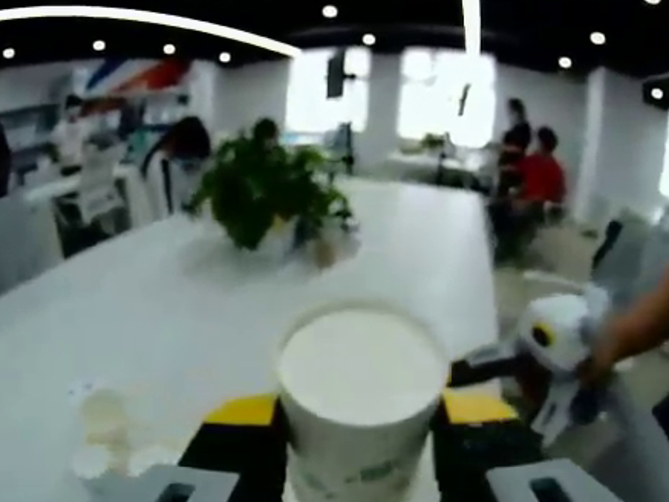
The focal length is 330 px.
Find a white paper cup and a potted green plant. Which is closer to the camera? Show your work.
White paper cup: pixel (357, 407), depth ≈ 7.9 cm
Potted green plant: pixel (268, 190), depth ≈ 69.3 cm
Compare the depths: 7.9 < 69.3
Closer to the camera: white paper cup
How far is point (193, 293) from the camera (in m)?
0.660
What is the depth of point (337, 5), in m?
3.675
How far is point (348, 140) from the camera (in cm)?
220.0
